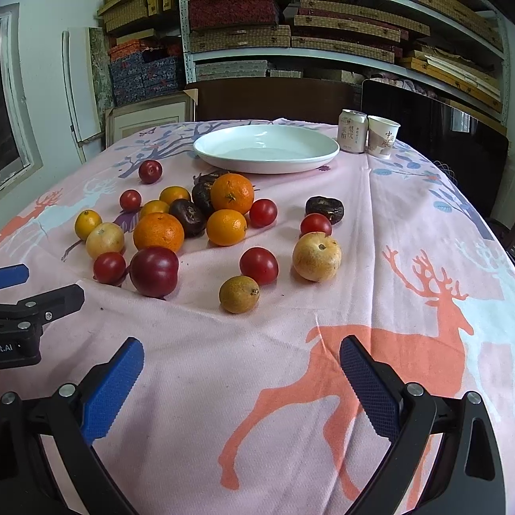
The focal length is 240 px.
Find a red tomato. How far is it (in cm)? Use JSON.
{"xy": [258, 263], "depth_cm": 18.3}
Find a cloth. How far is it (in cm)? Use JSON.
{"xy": [240, 415], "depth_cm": 12.2}
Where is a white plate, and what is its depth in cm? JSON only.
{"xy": [251, 149], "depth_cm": 42.7}
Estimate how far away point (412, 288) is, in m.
0.180
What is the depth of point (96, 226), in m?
0.245
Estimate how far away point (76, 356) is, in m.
0.148
